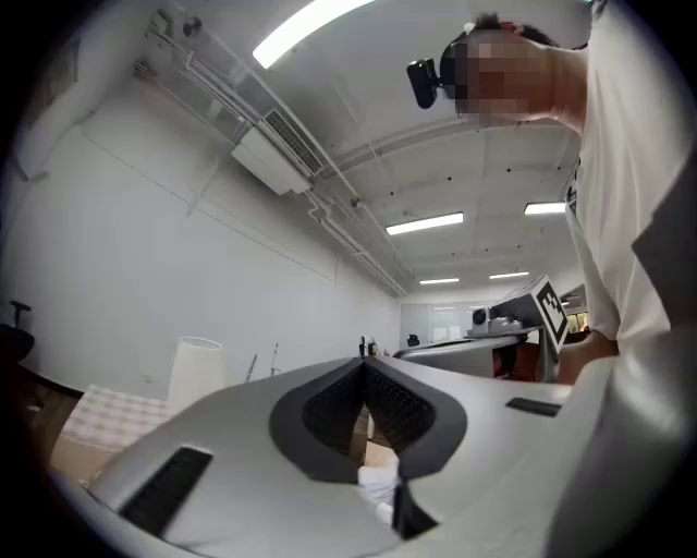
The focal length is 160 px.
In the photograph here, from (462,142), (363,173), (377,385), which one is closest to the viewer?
(377,385)

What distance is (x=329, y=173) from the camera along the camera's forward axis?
6.531 ft

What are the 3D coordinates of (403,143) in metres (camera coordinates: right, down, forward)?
(0.528, -1.528, 1.517)

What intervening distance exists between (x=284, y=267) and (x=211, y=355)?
6.319ft

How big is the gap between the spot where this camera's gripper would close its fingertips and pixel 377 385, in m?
0.028

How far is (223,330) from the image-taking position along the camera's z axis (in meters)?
1.383

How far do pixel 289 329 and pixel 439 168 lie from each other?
9.431ft

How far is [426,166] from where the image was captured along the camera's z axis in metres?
1.745

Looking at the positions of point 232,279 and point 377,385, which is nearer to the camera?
point 377,385

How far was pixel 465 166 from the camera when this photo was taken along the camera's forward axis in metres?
1.613

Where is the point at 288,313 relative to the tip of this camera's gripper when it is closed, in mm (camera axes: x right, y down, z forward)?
(-916, 409, 1959)

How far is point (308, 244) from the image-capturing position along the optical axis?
2.458 metres

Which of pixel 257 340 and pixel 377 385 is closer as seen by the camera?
pixel 377 385

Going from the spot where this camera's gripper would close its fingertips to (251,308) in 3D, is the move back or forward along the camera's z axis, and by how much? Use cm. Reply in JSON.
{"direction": "forward", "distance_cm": 155.4}

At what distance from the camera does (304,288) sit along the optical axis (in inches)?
91.68

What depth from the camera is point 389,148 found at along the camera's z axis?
1.611 meters

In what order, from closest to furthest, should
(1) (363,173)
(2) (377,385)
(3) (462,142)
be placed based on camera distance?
1. (2) (377,385)
2. (3) (462,142)
3. (1) (363,173)

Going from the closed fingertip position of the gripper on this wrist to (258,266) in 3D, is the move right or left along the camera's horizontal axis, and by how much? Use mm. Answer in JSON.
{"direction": "left", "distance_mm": 1162}

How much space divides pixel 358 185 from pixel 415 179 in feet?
2.586

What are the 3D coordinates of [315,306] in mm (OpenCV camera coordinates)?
(-634, 435, 2470)

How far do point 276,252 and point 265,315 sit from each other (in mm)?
803

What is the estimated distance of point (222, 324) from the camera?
138.3 centimetres

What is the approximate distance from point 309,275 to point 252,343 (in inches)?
48.44

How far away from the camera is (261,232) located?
71.43 inches

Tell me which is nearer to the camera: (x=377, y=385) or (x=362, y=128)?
(x=377, y=385)

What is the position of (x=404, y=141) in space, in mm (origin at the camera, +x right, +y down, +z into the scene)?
(535, -1536, 1488)

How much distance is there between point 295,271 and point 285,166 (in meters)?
1.339
